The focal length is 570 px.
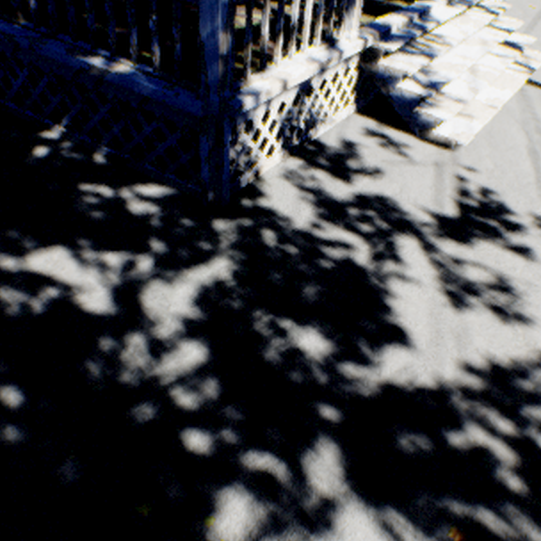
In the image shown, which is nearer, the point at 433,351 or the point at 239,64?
the point at 433,351

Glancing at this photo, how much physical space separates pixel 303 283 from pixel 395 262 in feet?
3.21

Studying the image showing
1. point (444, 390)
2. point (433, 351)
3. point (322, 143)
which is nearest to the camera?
point (444, 390)

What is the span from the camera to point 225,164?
5.56m

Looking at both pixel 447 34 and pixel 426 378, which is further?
pixel 447 34

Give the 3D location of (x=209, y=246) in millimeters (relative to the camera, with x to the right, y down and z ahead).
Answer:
(-553, -213, 5299)

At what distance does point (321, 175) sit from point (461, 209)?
160 centimetres

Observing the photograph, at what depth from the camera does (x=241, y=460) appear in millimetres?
3585

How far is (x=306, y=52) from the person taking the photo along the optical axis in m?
6.18

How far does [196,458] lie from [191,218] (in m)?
2.68

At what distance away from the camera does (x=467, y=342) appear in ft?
15.0

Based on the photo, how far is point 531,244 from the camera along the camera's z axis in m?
5.74

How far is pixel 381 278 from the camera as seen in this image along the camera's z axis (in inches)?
202

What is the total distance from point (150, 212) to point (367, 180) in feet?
8.06

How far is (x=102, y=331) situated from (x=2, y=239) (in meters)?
1.51

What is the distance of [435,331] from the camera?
4.63 m

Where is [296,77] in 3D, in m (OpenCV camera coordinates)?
(0.27, -1.92, 5.82)

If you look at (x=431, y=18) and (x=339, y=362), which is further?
(x=431, y=18)

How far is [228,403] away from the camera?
3930 millimetres

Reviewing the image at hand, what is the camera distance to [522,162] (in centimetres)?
715

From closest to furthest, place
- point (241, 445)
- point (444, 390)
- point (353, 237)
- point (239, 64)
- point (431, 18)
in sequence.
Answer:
1. point (241, 445)
2. point (444, 390)
3. point (353, 237)
4. point (239, 64)
5. point (431, 18)

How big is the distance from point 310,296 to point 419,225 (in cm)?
170

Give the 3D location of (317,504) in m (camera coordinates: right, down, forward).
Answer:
(0.29, 1.43, 3.38)
